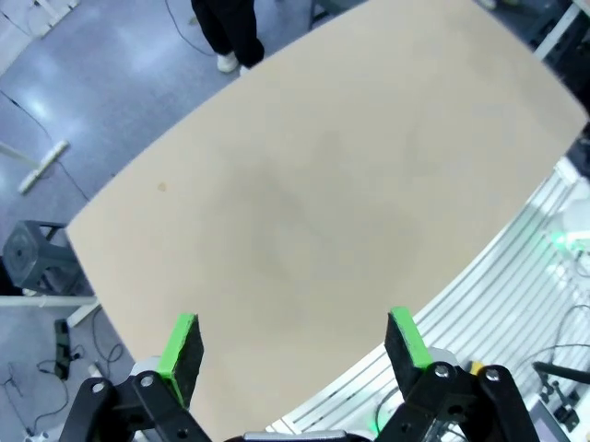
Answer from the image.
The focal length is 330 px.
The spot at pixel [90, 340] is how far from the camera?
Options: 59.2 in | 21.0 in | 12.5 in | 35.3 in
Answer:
59.2 in
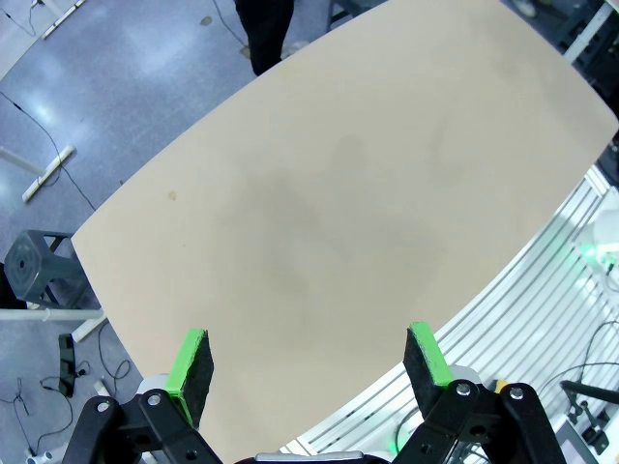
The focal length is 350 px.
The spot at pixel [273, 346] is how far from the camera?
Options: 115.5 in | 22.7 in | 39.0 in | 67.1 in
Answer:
22.7 in
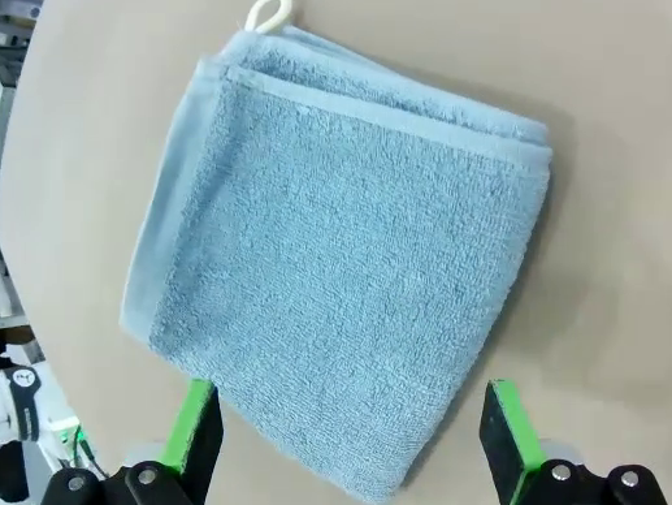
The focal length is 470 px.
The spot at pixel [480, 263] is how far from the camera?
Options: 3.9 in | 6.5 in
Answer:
6.5 in
